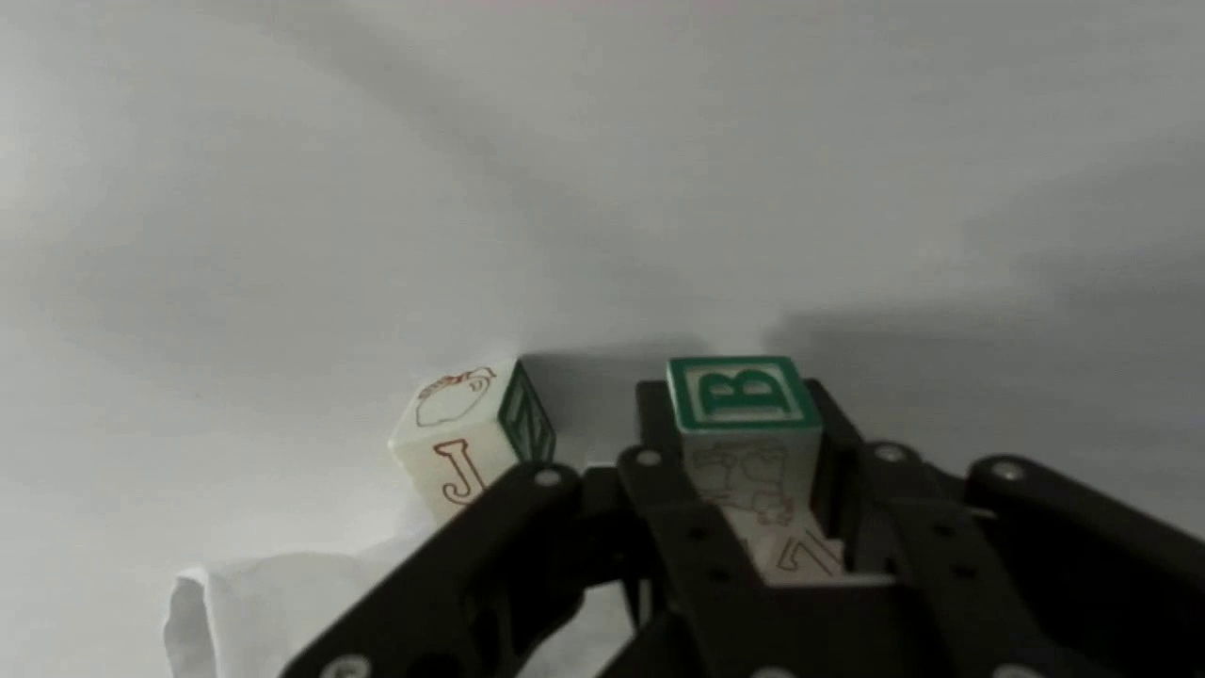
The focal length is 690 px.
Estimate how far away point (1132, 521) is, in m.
0.106
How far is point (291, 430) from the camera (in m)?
0.208
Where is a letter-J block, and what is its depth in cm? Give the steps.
Position in the image: (474, 427)
Edge pixels: (406, 470), (535, 393)
Span in the image = √((535 − 406)² + (470 − 393)²) = 150 px
True span ≈ 3.9 cm
Distance from the camera = focal length × true span / span in the image = 690 × 3.9 / 150 = 17.9 cm
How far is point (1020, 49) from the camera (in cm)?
14.4
